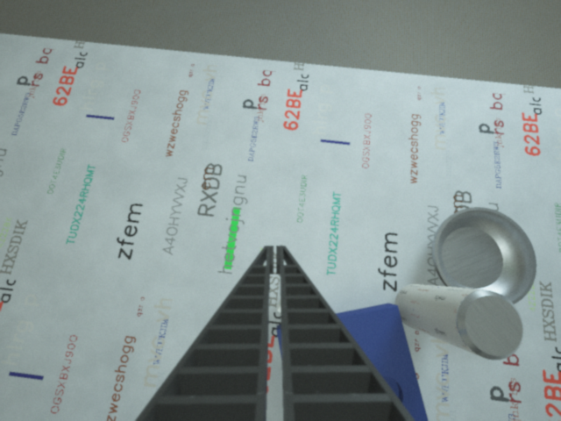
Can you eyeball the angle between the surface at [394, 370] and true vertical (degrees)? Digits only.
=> 90
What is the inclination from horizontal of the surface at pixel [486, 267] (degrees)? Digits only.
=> 0
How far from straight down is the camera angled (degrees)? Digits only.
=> 13
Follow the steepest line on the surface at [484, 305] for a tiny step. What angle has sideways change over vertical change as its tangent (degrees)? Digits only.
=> 90
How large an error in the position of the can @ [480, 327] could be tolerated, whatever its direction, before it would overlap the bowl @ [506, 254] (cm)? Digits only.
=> 1.0
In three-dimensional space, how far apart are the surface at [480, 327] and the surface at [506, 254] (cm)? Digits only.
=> 19.1
